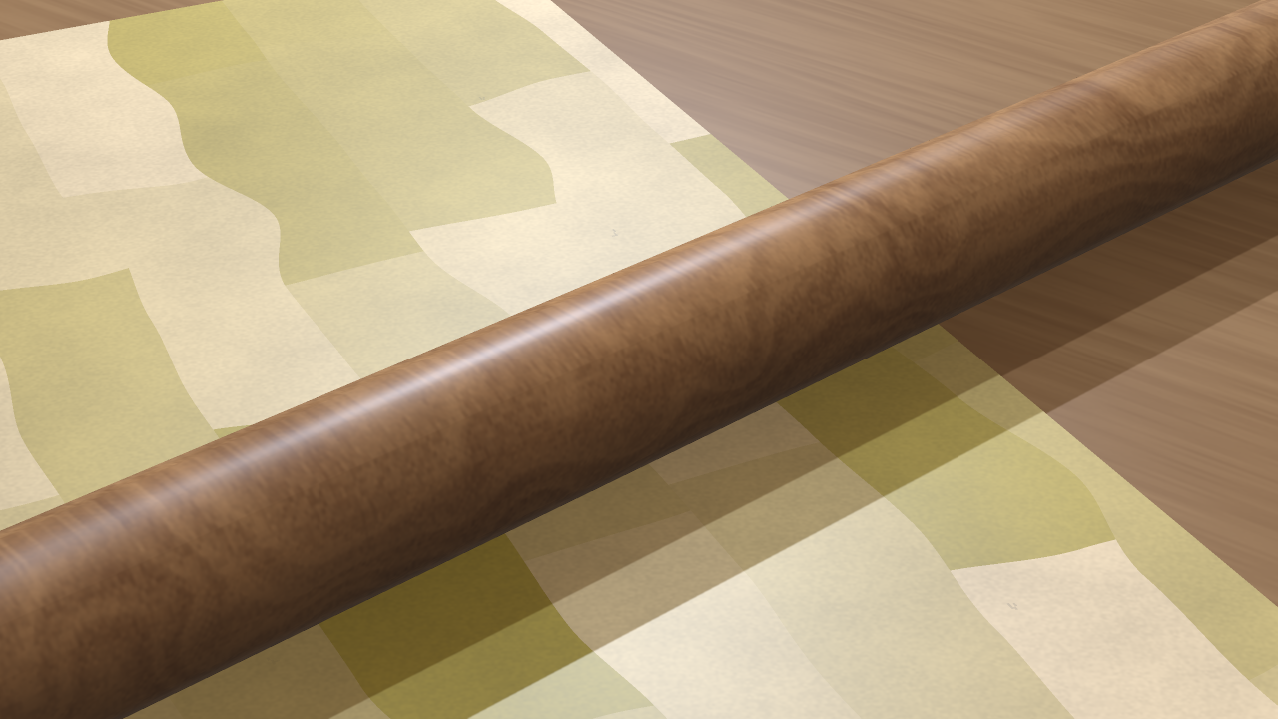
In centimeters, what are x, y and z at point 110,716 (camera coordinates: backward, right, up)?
(-27.1, -5.9, -4.0)

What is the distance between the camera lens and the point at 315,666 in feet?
0.953

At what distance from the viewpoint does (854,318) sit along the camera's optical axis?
13.06 inches

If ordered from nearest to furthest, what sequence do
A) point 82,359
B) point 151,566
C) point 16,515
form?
point 151,566, point 16,515, point 82,359

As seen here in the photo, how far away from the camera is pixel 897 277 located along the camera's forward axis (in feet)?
1.102

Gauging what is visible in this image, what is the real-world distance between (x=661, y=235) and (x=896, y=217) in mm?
56

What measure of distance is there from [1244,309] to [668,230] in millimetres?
89

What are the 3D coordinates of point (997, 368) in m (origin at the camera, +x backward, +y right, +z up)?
(-0.350, 0.051, -0.001)

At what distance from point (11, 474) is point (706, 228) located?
11.8 cm

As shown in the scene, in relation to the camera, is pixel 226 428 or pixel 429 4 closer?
pixel 226 428

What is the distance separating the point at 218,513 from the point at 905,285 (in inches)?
4.24

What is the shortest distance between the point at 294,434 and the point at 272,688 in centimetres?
3.0

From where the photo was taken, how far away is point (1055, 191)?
13.96 inches

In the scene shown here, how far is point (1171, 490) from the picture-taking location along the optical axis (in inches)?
12.72

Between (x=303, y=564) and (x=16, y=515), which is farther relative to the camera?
(x=16, y=515)

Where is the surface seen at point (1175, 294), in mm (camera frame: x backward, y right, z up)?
(-368, 81, 10)

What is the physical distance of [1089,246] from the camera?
368 millimetres

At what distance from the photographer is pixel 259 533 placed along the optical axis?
0.910 ft

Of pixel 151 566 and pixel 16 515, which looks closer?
pixel 151 566

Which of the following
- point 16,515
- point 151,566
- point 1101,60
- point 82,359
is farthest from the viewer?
point 1101,60

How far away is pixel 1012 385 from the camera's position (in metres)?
0.346

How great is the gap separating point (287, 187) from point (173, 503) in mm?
131

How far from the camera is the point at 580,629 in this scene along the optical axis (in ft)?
0.973
